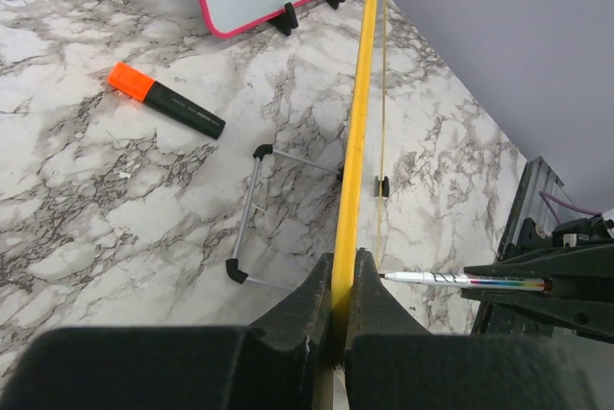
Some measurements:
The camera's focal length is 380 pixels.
If the yellow strip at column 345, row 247 stays put, does the orange cap at column 131, row 82 need a nudge closer to the camera or farther from the camera to meet it?
(A) closer
(B) farther
(A) closer
For the gripper to line itself up with the orange cap at column 131, row 82, does it need to move left or right?
(A) left
(B) right
(A) left
The yellow strip is the target. Which way does the orange cap at column 131, row 82 have to move in the image to reach it, right or left?
(A) right
(B) left
(A) right
Take the orange cap at column 131, row 82 as the reference point: in the frame, is the yellow strip up or down from it?
(A) down
(B) up
(A) down
